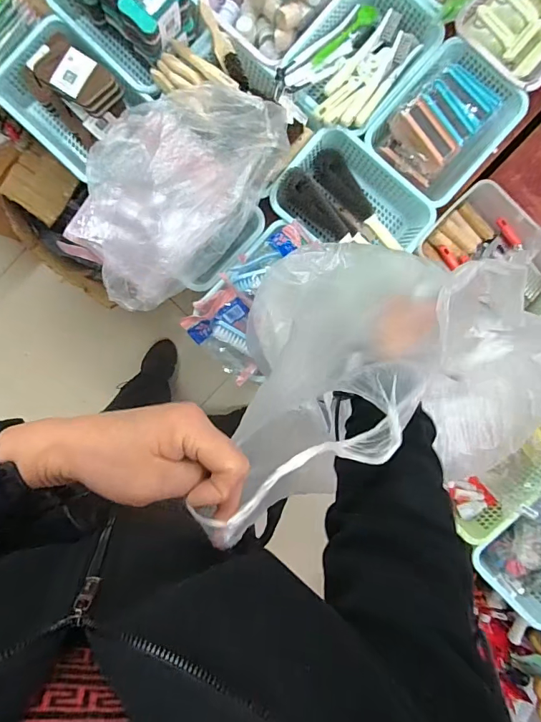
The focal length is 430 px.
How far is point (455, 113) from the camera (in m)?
0.83
